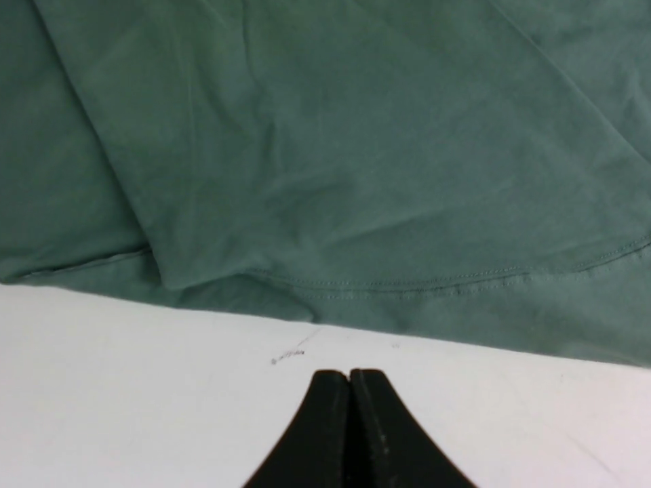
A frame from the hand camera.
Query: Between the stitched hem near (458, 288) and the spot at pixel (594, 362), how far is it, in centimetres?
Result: 7.1cm
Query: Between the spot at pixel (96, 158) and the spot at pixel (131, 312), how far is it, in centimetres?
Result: 8.0cm
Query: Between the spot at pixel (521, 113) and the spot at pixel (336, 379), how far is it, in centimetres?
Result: 23.1cm
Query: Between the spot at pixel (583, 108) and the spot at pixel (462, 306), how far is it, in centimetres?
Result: 11.2cm
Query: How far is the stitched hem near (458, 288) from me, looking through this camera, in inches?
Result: 11.7in
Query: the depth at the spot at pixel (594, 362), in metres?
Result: 0.287m
